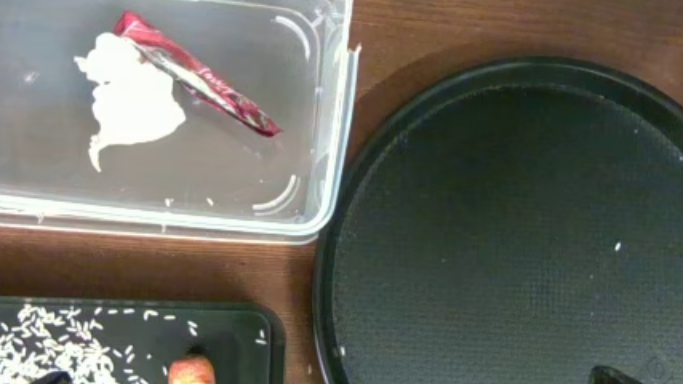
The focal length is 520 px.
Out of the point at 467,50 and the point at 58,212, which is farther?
the point at 467,50

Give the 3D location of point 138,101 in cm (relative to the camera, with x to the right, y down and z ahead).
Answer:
(-13.6, -6.0, 34.8)

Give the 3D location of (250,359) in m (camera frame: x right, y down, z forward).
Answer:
(-0.065, 0.119, 0.364)

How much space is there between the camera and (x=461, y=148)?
0.406 metres

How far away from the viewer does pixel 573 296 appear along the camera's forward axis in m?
0.402

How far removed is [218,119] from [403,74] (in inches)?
5.82

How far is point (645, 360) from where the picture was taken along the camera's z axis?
1.319 ft

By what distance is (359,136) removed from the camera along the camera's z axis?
0.402 meters

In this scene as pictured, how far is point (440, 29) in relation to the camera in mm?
422

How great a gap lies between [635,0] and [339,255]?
0.335 m

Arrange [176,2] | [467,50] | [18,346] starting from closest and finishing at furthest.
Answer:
[18,346]
[176,2]
[467,50]

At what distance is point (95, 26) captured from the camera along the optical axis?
15.02 inches

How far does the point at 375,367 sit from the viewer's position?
1.234ft

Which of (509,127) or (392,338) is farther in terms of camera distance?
(509,127)

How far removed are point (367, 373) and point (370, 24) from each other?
0.267m

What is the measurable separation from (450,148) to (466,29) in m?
0.101

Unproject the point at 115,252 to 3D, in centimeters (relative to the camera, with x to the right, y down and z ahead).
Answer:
(-16.0, 4.3, 36.5)

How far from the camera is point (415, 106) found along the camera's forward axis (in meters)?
0.390

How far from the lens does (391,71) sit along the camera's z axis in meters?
0.413

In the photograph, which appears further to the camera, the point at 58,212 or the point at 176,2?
the point at 176,2

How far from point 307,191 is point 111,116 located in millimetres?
143

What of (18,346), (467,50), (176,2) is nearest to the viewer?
(18,346)

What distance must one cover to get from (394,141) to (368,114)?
0.097 ft
